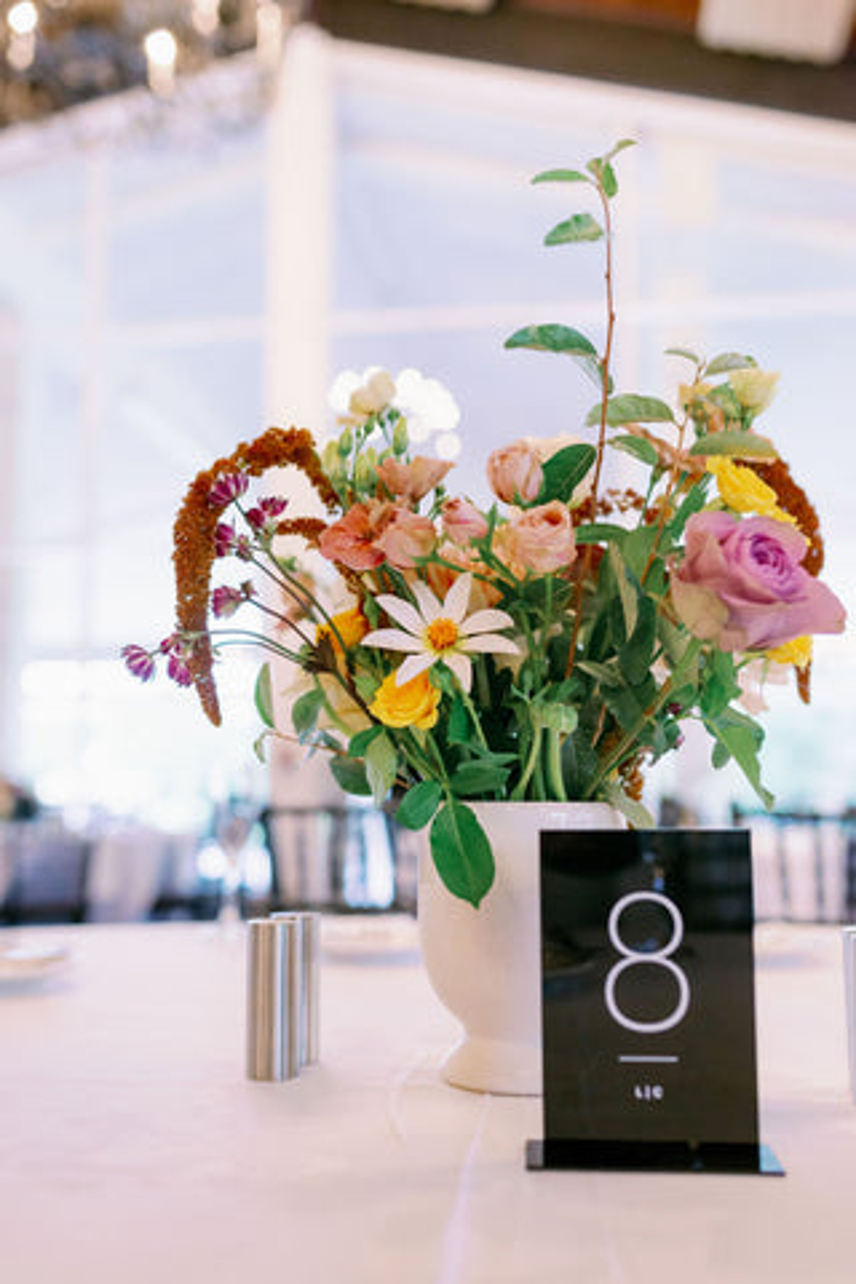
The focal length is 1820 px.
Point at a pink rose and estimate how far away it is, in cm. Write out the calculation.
Pixel: (750, 584)
Edges: (683, 557), (843, 624)
Size in the image = √((843 − 683)² + (624 − 557)²) = 173 px
True size ≈ 9.0 cm
Distance = focal length × true size ÷ size in the image = 1820 × 9.0 ÷ 173 = 94.7 cm
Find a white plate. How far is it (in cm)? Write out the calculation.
Pixel: (370, 934)
Edges: (322, 937), (418, 934)
Size in the image = √((418 − 322)² + (937 − 934)²) = 96 px
True size ≈ 8.6 cm
Distance = focal length × true size ÷ size in the image = 1820 × 8.6 ÷ 96 = 163.0 cm
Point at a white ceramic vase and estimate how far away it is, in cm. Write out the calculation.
Pixel: (498, 948)
Edges: (474, 1090), (520, 803)
Size in the image = √((520 − 474)² + (1090 − 803)²) = 291 px
True size ≈ 16.8 cm
Distance = focal length × true size ÷ size in the image = 1820 × 16.8 ÷ 291 = 105.1 cm
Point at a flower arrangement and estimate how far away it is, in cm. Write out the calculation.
Pixel: (514, 587)
Edges: (129, 667), (814, 528)
Size in the image = √((814 − 129)² + (667 − 528)²) = 699 px
True size ≈ 40.0 cm
Distance = focal length × true size ÷ size in the image = 1820 × 40.0 ÷ 699 = 104.1 cm
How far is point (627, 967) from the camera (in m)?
0.95
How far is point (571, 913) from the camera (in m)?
0.96
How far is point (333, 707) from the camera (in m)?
1.09
